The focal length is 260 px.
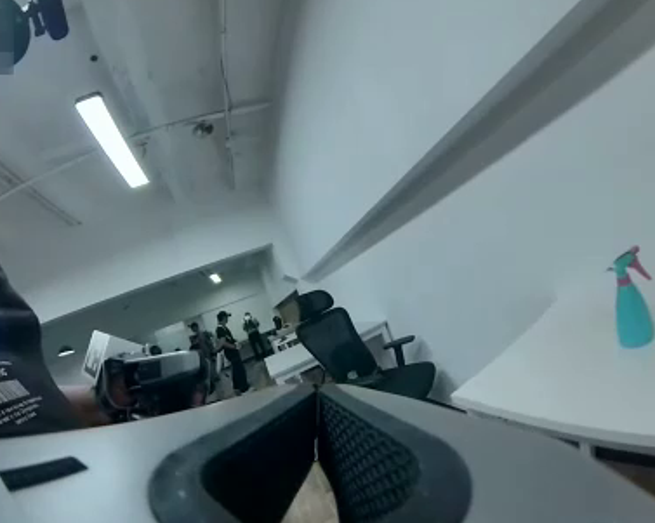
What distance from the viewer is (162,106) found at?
80.26 inches

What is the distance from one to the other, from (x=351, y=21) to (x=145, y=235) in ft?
11.924

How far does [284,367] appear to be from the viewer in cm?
185.8

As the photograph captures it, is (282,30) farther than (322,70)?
Yes

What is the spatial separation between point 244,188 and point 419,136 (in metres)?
3.326

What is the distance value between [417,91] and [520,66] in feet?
1.310

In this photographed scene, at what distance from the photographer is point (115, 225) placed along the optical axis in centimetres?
314.5

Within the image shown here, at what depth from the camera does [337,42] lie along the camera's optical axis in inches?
45.13

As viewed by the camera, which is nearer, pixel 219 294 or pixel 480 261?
pixel 480 261

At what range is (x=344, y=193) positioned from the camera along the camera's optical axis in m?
1.664

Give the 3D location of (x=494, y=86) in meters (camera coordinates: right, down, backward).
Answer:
(0.498, -0.515, -0.617)

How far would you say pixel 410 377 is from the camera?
1501 millimetres

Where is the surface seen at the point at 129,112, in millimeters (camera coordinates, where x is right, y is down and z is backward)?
(-1820, -1386, -1855)

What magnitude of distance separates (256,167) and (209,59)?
5.484 ft

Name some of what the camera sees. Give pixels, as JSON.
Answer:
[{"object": "bottle", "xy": [636, 301]}]

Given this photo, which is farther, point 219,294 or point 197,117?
point 219,294

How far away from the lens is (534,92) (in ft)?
2.097

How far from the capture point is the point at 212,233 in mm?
3542
